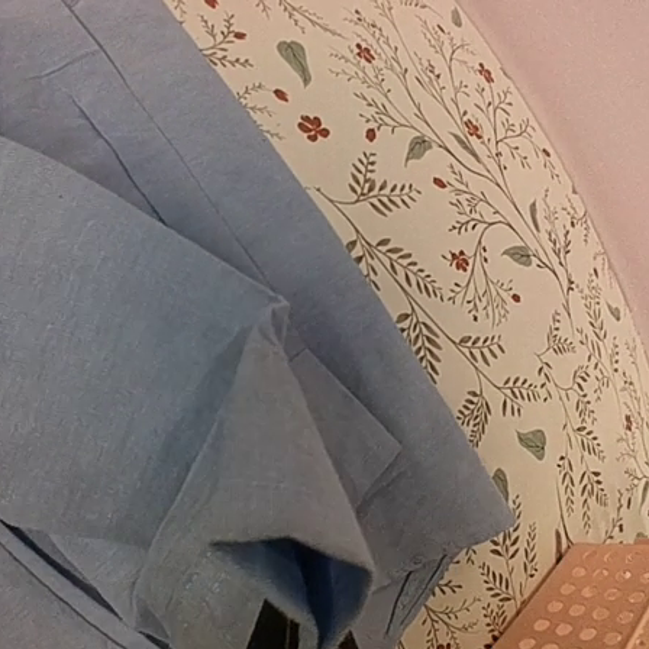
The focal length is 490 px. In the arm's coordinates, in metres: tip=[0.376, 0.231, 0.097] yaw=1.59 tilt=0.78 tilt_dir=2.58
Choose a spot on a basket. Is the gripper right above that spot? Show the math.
Basket: at (583, 623)
Where the gripper would land: (190, 533)
Offset right in the picture ≈ 0.189 m
Offset up in the picture ≈ -0.076 m
Picture right, in the arm's axes = (cos(yaw), sin(yaw)) = (cos(1.59), sin(1.59)) = (-0.019, 1.000)
Picture up, in the arm's axes = (-sin(yaw), cos(yaw)) = (-1.000, -0.019)
Move = offset right × picture right + offset up × picture up = 0.189 × (-0.019, 1.000) + (-0.076) × (-1.000, -0.019) = (0.072, 0.190) m
Target = tip + move = (0.376, 0.231) + (0.072, 0.190) = (0.448, 0.421) m
Length of the move = √(0.072² + 0.190²) = 0.203 m
Lined up (within 0.02 m)? 0.203 ≥ 0.02, so no
